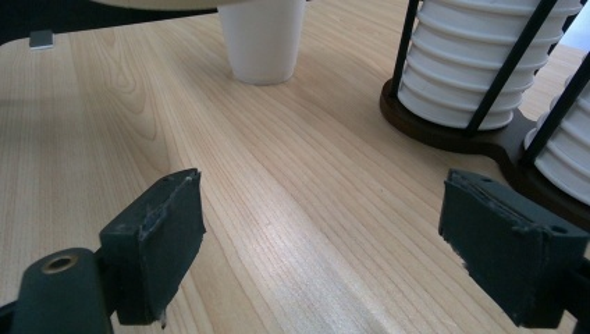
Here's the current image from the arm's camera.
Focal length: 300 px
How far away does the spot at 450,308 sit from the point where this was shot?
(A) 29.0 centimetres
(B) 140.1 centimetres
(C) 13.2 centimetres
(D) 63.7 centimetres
C
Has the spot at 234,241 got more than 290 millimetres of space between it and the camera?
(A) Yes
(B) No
B
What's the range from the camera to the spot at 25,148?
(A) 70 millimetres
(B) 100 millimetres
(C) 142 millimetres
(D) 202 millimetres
D
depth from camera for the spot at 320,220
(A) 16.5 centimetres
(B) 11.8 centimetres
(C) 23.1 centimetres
A
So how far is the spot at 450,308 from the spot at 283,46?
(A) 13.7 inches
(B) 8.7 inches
B
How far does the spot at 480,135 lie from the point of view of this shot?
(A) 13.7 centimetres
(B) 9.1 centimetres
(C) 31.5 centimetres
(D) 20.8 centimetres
D
